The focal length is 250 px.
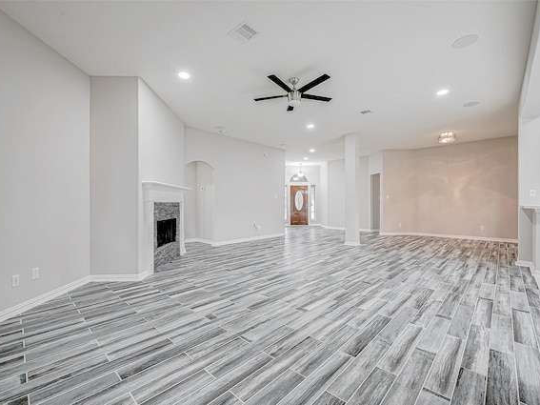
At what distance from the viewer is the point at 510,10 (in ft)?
8.14

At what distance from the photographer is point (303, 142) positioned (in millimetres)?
7714

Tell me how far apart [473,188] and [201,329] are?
29.1ft

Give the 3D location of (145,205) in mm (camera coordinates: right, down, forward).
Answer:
(-1960, 45, 3832)

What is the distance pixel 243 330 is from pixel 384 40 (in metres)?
3.44

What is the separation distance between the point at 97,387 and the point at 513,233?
9.69 m

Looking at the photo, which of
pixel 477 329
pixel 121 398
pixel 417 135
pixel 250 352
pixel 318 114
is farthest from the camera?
pixel 417 135

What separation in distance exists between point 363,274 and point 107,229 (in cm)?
392

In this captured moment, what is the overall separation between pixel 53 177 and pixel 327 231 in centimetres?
886

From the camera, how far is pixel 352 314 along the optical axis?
248cm

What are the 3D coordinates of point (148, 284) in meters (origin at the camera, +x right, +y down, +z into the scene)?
(-1.72, 1.15, 3.44)

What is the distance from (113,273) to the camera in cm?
359

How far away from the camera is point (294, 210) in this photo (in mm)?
12341

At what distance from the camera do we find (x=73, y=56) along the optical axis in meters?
3.14

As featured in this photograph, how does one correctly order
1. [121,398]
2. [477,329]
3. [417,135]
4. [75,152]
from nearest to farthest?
[121,398], [477,329], [75,152], [417,135]

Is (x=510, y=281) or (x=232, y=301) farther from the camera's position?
(x=510, y=281)

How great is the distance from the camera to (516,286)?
3.41 metres

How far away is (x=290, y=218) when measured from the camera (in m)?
12.5

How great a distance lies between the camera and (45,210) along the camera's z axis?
2.86 m

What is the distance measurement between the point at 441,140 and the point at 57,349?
27.7 ft

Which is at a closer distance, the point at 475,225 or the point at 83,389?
the point at 83,389

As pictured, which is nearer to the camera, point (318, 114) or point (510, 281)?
point (510, 281)

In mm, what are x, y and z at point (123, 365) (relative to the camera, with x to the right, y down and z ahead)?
(-1022, 1133, 1697)
